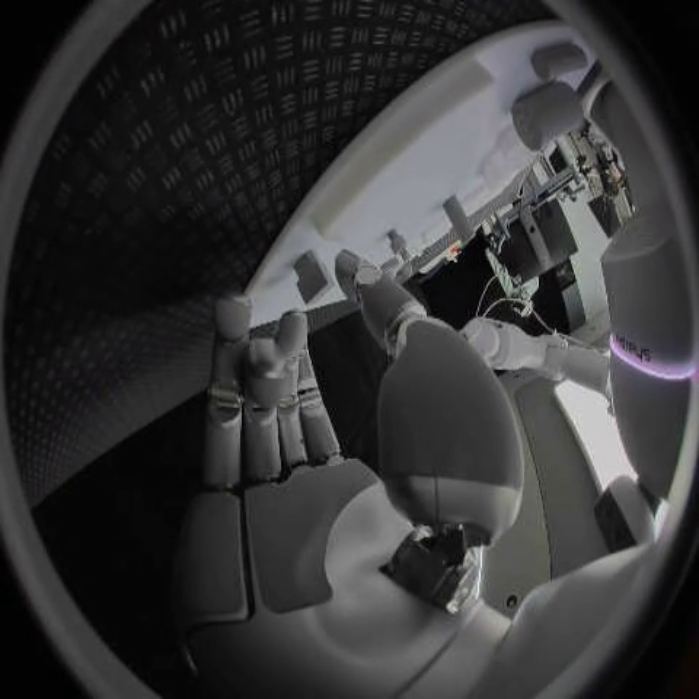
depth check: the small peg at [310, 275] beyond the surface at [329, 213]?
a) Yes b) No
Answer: a
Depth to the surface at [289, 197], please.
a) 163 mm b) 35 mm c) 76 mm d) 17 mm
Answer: c
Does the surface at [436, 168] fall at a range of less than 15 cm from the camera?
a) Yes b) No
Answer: a
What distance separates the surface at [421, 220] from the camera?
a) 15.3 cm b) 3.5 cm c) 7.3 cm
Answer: a
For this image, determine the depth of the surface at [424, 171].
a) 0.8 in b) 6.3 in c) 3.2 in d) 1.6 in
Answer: c
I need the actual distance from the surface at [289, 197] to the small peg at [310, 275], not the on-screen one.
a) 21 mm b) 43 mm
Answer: b
